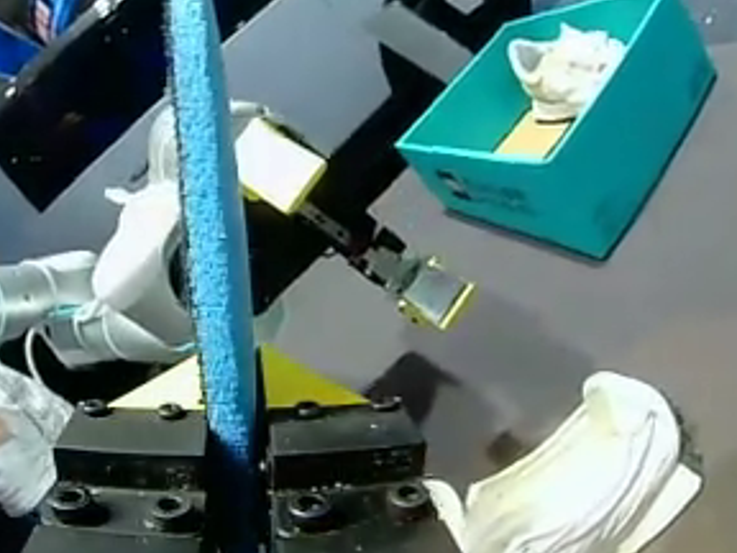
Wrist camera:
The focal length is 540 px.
What's the depth to the surface at column 144, row 65 (millimeters)? Answer in JSON. Answer: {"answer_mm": 2407}
How far into the scene is the surface at column 142, row 172, counting from the camera (millimeters)? Answer in JSON. Answer: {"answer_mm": 2522}
Find the depth of the surface at column 362, row 280. (Unit: millimeters) Answer in JSON. Answer: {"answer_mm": 905}
Checking: how far is the surface at column 449, row 400 from my camera right now (millimeters)? Answer in JSON. Answer: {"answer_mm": 573}
Need the farther of the surface at column 165, row 533 and the surface at column 431, row 313 from the camera. Answer in JSON. Answer: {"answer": "surface at column 431, row 313"}
From the camera, how far is the surface at column 139, row 416 (millimeters)? Answer in JSON. Answer: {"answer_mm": 89}
what's the real distance the surface at column 144, row 65 to the surface at column 139, row 416
(Unit: millimeters) Answer in JSON. Answer: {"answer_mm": 2774}
